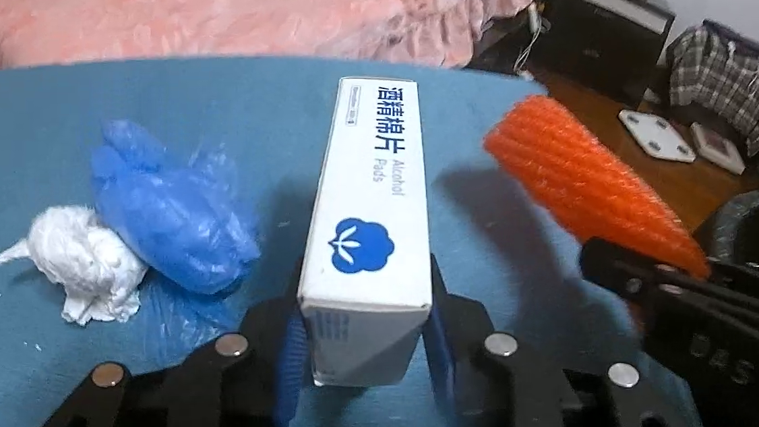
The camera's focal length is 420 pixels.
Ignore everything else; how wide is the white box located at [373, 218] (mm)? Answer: 30 mm
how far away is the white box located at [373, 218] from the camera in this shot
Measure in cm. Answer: 11 cm
